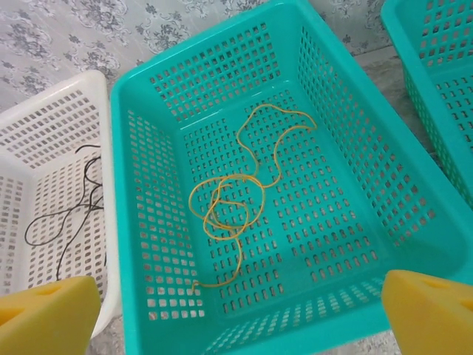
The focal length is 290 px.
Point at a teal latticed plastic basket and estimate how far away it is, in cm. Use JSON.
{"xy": [362, 206], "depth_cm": 30.5}
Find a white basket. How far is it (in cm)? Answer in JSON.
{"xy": [43, 129], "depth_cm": 44.4}
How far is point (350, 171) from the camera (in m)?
0.318
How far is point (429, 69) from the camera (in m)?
0.340
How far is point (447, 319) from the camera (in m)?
0.067
